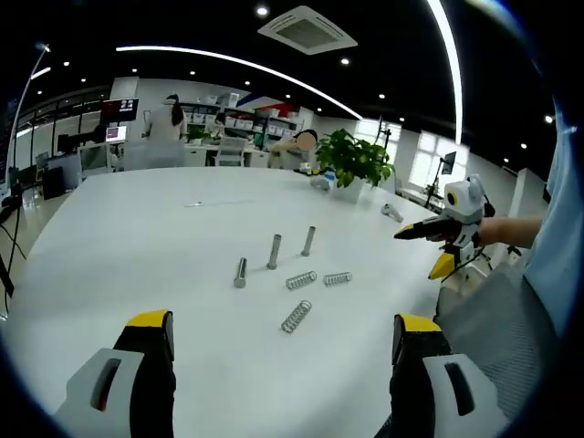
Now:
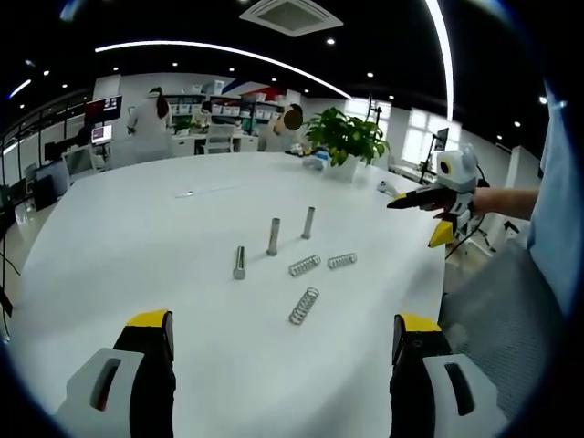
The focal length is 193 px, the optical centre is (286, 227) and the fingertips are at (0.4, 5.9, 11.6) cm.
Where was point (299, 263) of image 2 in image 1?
[296, 277]
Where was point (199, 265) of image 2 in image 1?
[202, 271]
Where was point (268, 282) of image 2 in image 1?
[266, 293]
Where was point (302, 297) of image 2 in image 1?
[295, 309]
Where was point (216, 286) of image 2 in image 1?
[216, 292]
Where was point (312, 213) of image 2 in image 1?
[313, 233]
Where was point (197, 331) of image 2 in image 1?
[196, 330]
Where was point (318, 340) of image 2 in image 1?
[308, 349]
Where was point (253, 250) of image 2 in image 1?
[254, 263]
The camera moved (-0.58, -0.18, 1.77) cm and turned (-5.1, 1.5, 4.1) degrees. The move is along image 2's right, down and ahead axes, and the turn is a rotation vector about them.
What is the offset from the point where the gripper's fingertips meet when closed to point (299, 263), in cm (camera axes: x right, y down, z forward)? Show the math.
Same point in image 1: (296, 277)
Lens distortion: small
Without the rotation = (296, 277) rotated by (5.1, -1.5, -4.1) degrees = (294, 258)
Disparity in x = 294 - 299 = -5 px, too small to triangulate
Depth by eye ≈ 26.7 cm
Right of the camera = (x - centre x) · depth / focal length = (299 - 286) · 26.7 / 193 = 1.8 cm
Down from the camera = (y - centre y) · depth / focal length = (263 - 227) · 26.7 / 193 = 5.0 cm
Offset = (right, down, depth) - fingertips = (1.8, 5.0, 26.7) - (0.4, 5.9, 11.6) = (1.4, -0.9, 15.1) cm
Would closing now pinch that exact spot? no
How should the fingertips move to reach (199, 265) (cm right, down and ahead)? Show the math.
Same point in image 1: (202, 271)
Lens distortion: small
Without the rotation = (202, 271) rotated by (5.1, -1.5, -4.1) degrees = (200, 260)
Disparity in y = 260 - 265 = -5 px, too small to triangulate
Depth by eye ≈ 24.4 cm
Right of the camera ≈ -12.1 cm
Down from the camera ≈ 5.3 cm
Offset = (right, down, depth) - fingertips = (-12.1, 5.3, 24.4) - (0.4, 5.9, 11.6) = (-12.5, -0.6, 12.8) cm
Would closing now pinch that exact spot? no
